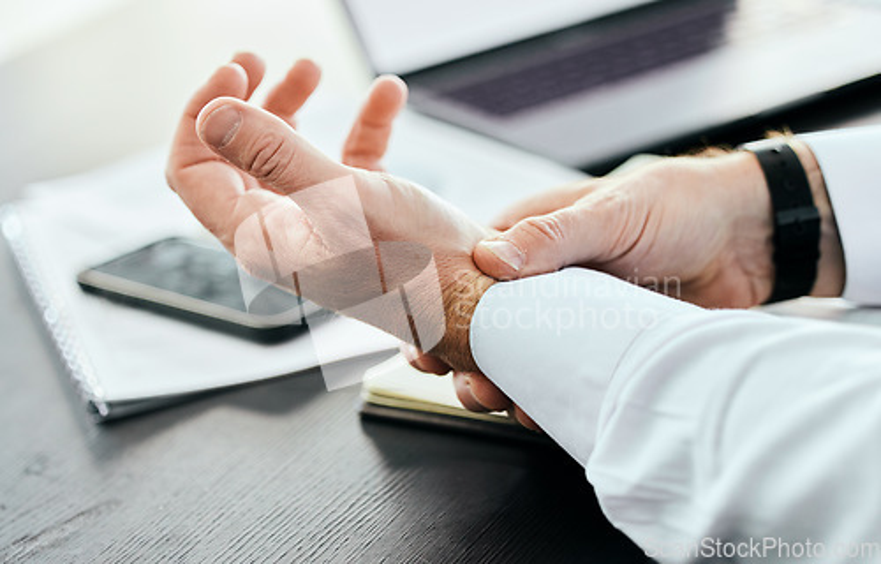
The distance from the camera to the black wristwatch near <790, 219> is 61.5 cm.
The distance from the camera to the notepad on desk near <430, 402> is 54.0 cm.
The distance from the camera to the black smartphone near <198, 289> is 62.6 cm.
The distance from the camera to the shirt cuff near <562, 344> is 49.1 cm.
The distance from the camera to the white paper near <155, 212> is 77.2 cm.
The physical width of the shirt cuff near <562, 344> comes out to 7.9 cm.
